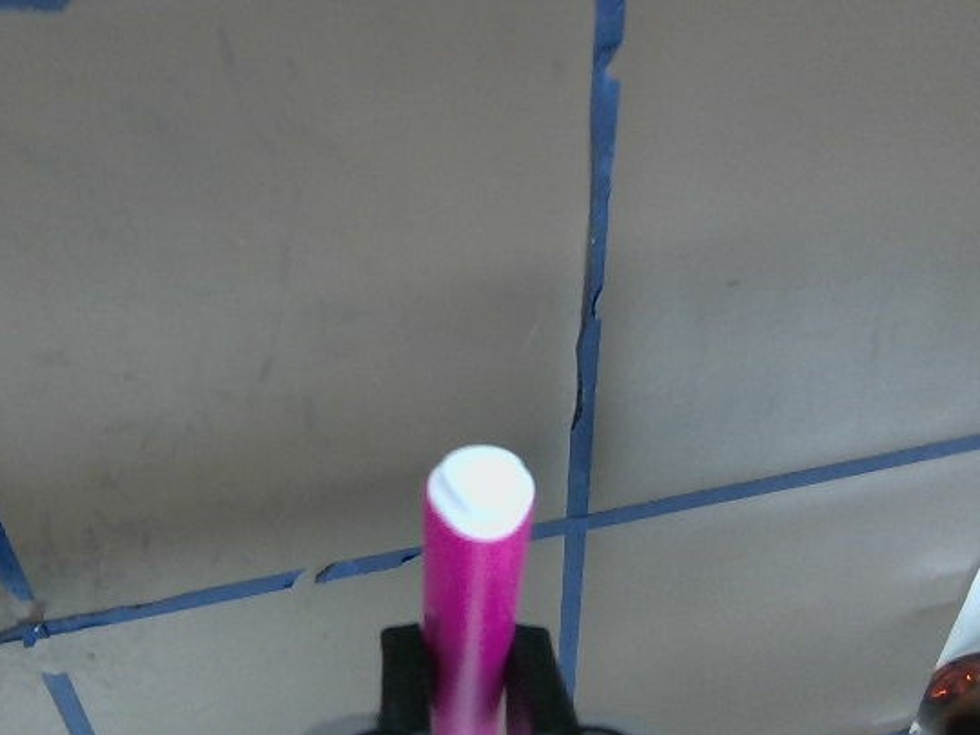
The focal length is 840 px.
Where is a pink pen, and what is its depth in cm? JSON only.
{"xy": [478, 509], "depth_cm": 12.0}
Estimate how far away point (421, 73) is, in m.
0.26
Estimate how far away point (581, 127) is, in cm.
28.2
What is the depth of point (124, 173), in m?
0.26
